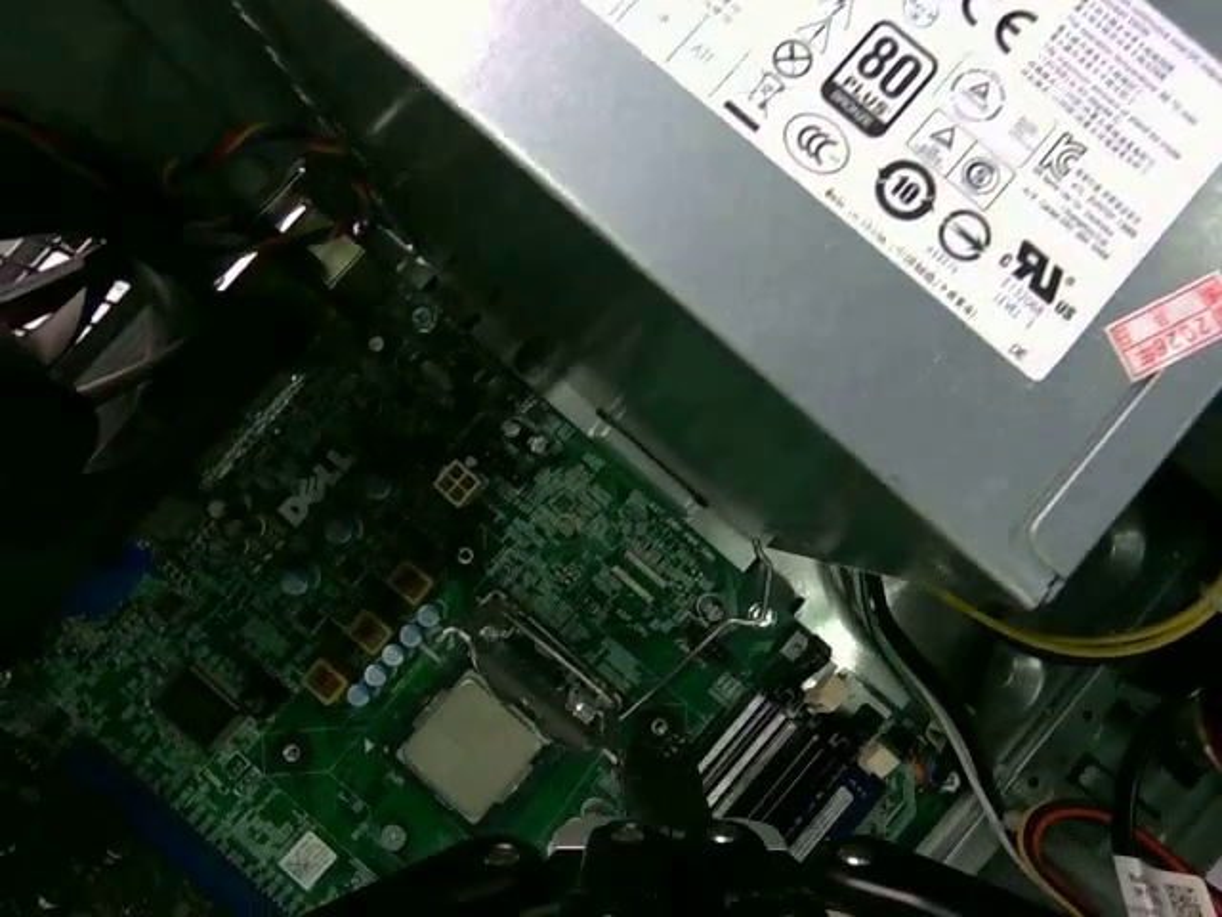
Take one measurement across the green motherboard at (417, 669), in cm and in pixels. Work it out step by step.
Physical span: about 16.1 cm
Edges: (241, 871), (607, 453)
Span in pixels = sqrt((607 - 241)^2 + (871 - 453)^2) = 556 px
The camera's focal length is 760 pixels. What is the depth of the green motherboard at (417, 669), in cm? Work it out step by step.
Depth = focal length * physical span / span in pixels = 760 * 16.1 / 556 = 22.0 cm
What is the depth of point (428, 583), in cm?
21.6
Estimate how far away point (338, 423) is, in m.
0.224
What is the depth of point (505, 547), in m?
0.223
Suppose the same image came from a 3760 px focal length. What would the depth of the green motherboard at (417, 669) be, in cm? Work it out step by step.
Depth = focal length * physical span / span in pixels = 3760 * 16.1 / 556 = 108.9 cm
